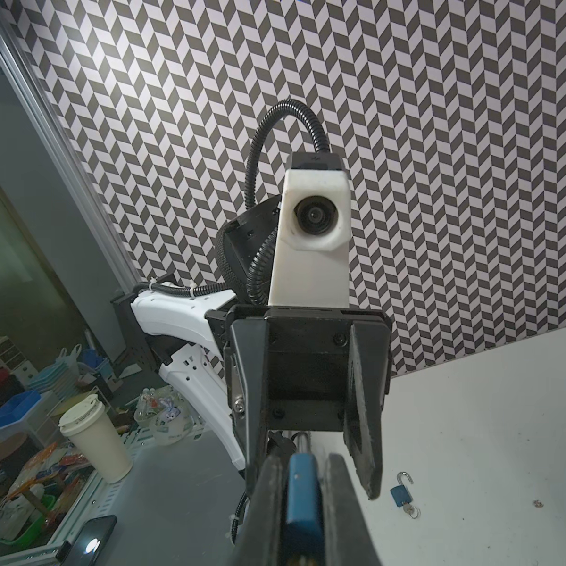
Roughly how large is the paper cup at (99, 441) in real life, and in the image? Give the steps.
Actual size: about 19.3 cm
Opposite edges: (73, 406), (125, 475)
Size in pixels = sqrt((125 - 73)^2 + (475 - 406)^2) = 86 px
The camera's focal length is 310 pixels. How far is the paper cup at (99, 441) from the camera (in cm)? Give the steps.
Depth = focal length * actual size / size in pixels = 310 * 19.3 / 86 = 69.6 cm
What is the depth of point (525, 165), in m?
0.626
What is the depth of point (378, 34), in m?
0.553
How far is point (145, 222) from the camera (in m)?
0.664
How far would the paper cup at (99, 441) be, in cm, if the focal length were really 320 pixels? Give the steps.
Depth = focal length * actual size / size in pixels = 320 * 19.3 / 86 = 71.8 cm
